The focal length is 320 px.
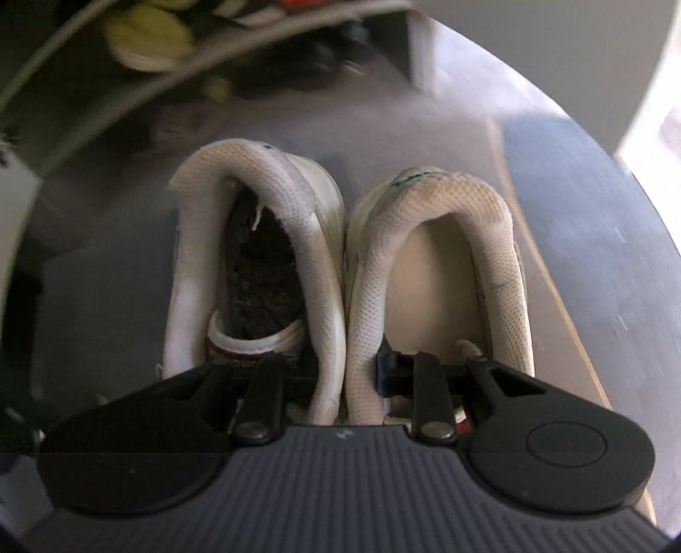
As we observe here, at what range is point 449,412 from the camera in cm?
6.5

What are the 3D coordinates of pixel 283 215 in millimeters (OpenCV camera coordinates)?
(-21, -20, 103)

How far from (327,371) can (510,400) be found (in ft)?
0.195

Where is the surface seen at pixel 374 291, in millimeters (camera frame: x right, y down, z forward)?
(9, 5, 107)

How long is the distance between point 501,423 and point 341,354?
6.1 cm

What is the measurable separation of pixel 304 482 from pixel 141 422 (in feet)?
0.128

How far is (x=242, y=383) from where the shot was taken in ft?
0.283

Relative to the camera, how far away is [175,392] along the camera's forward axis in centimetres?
7.2

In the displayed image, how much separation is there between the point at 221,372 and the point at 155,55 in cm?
45.1

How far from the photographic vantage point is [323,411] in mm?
100

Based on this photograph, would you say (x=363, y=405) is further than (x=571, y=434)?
Yes

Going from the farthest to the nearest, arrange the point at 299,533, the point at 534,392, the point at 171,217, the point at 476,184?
the point at 171,217 → the point at 476,184 → the point at 534,392 → the point at 299,533

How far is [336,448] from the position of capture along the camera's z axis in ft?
0.176

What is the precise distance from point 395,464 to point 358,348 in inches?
2.33

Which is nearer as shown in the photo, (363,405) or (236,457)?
(236,457)

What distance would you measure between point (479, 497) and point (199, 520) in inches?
1.74

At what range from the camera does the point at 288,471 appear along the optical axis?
47mm

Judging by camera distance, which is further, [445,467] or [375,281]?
[375,281]

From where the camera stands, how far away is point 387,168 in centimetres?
42.1

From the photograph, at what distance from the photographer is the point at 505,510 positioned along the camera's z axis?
0.035m

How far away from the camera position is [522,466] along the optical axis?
0.043 m

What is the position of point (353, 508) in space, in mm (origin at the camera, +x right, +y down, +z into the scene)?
(1, 36, 39)

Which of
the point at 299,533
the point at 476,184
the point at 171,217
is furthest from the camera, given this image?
the point at 171,217
